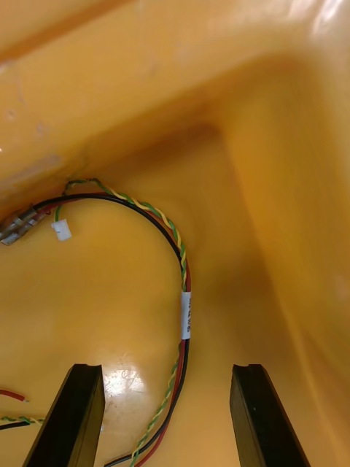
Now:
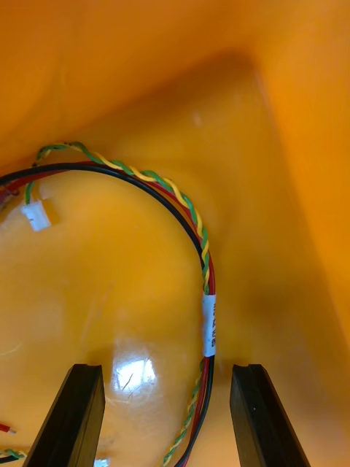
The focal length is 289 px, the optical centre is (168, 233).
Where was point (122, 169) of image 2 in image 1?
[126, 199]
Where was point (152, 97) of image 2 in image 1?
[150, 150]
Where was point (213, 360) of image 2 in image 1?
[188, 342]
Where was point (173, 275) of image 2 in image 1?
[160, 276]
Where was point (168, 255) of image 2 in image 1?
[157, 261]
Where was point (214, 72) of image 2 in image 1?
[193, 136]
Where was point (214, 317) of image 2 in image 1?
[189, 308]
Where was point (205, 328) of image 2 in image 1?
[182, 317]
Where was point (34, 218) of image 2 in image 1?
[60, 231]
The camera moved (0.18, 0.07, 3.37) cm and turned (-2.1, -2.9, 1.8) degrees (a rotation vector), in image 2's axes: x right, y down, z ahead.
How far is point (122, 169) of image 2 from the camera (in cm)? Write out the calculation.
Same point in image 1: (126, 199)
Lens distortion: small
Without the rotation = (126, 199) rotated by (2.1, 2.9, -1.8) degrees = (139, 190)
Shift in y = 190 − 169 = 21 px
Pixels from centre = 190 − 233 = -43 px
Depth = (focal length × move down − pixels from centre × move ahead) ÷ shift = (289 × 0.07 − (-43) × 3.37) ÷ 21 = (20.23 − (-144.91)) ÷ 21 = 165.14 ÷ 21 = 7.9 cm
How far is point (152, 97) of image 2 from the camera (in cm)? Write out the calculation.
Same point in image 1: (150, 150)
Lens distortion: small
Without the rotation = (150, 150) rotated by (2.1, 2.9, -1.8) degrees = (162, 139)
Shift in y = 139 − 97 = 42 px
Pixels from centre = 139 − 233 = -94 px
Depth = (focal length × move down − pixels from centre × move ahead) ÷ shift = (289 × 0.07 − (-94) × 3.37) ÷ 42 = (20.23 − (-316.78)) ÷ 42 = 337.01 ÷ 42 = 8.0 cm
